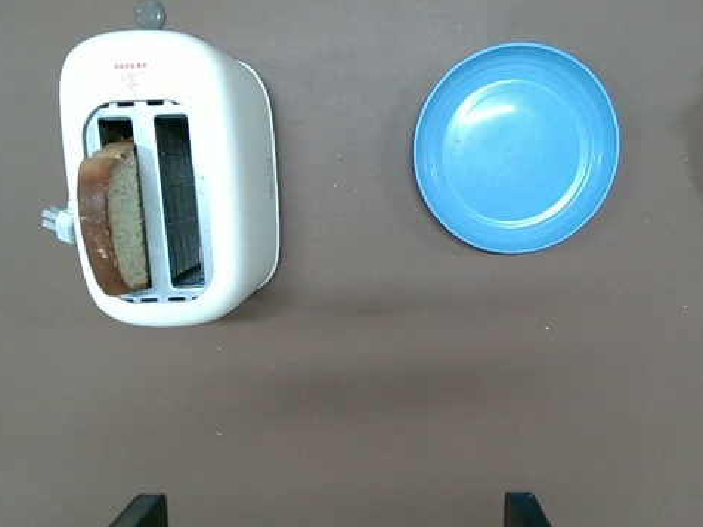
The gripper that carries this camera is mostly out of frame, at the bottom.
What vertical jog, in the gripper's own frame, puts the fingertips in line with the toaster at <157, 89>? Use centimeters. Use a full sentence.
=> The gripper's vertical error to the toaster at <157, 89>, expressed in its own frame, is 18.3 cm up.
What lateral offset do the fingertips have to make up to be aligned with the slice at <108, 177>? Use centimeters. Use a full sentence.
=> Centering the tool tip on the slice at <108, 177> calls for a sideways translation of 16.7 cm left.
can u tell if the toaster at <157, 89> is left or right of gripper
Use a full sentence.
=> Aligning the TCP with the toaster at <157, 89> requires a shift to the left.
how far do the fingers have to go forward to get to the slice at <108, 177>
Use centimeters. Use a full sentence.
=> Along where the gripper points, the separation between its tips and the slice at <108, 177> is 22.6 cm.
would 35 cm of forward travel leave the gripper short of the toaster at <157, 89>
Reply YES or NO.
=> NO.
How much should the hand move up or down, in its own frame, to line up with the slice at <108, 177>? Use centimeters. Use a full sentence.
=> In the gripper's own frame, the vertical correction needed to align with the slice at <108, 177> is 11.7 cm up.
